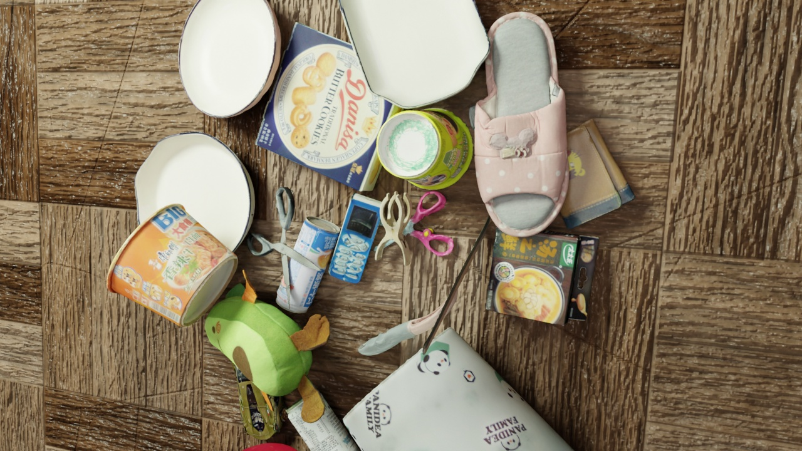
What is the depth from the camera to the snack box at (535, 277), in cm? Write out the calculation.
Edge pixels: (491, 268), (591, 282)
True size across the line of sight ~ 13.1 cm
Size in the image = sqrt((591 - 491)**2 + (282 - 268)**2) = 101 px
Focal length ~ 570 px
Distance from the camera = focal length * true size / size in the image = 570 * 13.1 / 101 = 73.9 cm
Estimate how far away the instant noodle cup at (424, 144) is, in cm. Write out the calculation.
Edge pixels: (376, 147), (473, 147)
True size across the line of sight ~ 12.3 cm
Size in the image = 473 - 376 = 97 px
Distance from the camera = focal length * true size / size in the image = 570 * 12.3 / 97 = 72.3 cm
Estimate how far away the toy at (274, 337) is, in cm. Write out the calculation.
Edge pixels: (204, 327), (325, 408)
True size across the line of sight ~ 20.2 cm
Size in the image = sqrt((325 - 204)**2 + (408 - 327)**2) = 146 px
Distance from the camera = focal length * true size / size in the image = 570 * 20.2 / 146 = 78.9 cm
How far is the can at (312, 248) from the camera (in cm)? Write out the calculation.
Edge pixels: (324, 220), (289, 311)
True size across the line of sight ~ 14.2 cm
Size in the image = sqrt((324 - 289)**2 + (311 - 220)**2) = 97 px
Distance from the camera = focal length * true size / size in the image = 570 * 14.2 / 97 = 83.4 cm
